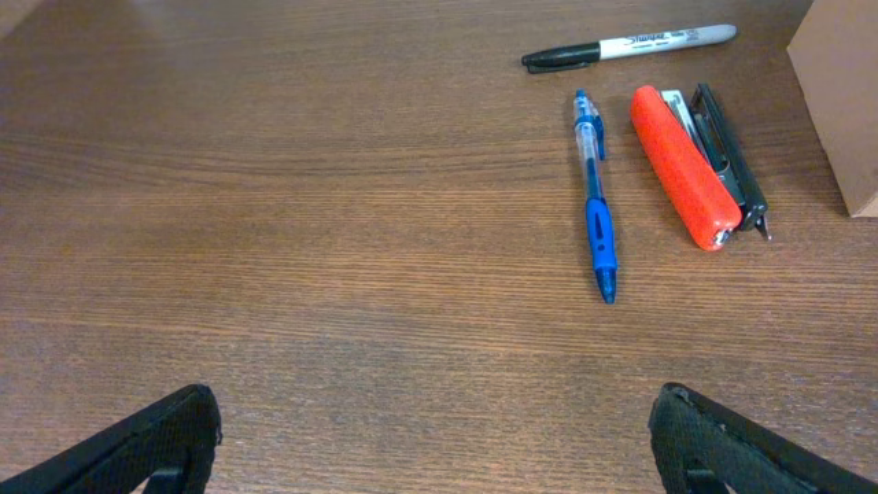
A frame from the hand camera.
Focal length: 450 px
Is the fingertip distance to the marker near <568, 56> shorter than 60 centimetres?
Yes.
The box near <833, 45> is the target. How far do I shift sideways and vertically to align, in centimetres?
21 centimetres to the right; 7 centimetres up.
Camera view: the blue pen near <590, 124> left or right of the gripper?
Right.
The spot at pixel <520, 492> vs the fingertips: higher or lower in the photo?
Lower.
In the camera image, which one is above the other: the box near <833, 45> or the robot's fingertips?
The box near <833, 45>.
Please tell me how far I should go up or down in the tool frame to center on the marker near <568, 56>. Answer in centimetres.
6 centimetres up.
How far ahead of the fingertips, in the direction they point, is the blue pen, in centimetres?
19 centimetres.
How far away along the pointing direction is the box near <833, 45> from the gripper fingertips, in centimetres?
19 centimetres.
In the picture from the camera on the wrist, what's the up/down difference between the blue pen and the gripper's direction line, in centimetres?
2 centimetres up.
